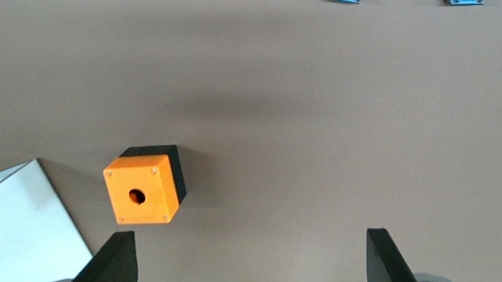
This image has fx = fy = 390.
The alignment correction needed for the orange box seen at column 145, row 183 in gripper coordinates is 14.4 centimeters to the left and 8.2 centimeters down.
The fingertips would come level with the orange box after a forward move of 30.0 centimeters.
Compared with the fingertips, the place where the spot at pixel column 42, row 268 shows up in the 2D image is lower.
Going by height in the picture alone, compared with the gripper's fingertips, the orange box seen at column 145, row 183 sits higher.
